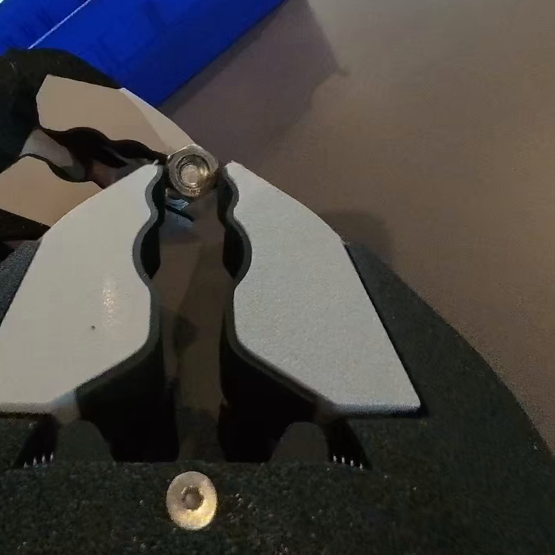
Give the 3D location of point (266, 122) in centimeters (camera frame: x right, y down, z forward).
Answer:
(-0.9, -10.5, 27.5)

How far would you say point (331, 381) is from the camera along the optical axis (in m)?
0.07

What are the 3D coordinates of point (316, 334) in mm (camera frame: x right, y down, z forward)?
(5, 8, 78)

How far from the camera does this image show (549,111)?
0.21m

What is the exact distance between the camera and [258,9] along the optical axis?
0.33 metres

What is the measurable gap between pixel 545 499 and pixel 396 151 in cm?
19.1

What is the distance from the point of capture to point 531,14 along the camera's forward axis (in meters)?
0.25

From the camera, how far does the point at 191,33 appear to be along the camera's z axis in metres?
0.30

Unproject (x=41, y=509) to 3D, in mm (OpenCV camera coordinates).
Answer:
(-27, 25, 48)

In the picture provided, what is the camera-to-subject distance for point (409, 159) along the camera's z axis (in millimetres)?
225

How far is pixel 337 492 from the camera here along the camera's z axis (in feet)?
0.18

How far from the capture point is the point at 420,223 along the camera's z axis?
20.6cm

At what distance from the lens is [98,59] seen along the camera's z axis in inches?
10.58
